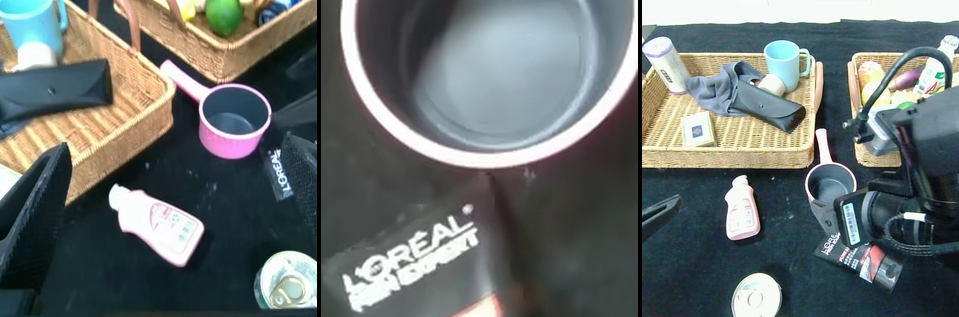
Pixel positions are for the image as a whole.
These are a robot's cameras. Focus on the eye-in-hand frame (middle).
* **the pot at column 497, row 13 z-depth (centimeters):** 22.5
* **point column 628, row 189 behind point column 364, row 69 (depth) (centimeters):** 4.5
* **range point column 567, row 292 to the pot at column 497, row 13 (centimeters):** 10.8
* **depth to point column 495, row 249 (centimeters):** 21.0
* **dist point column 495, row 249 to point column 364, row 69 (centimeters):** 8.0
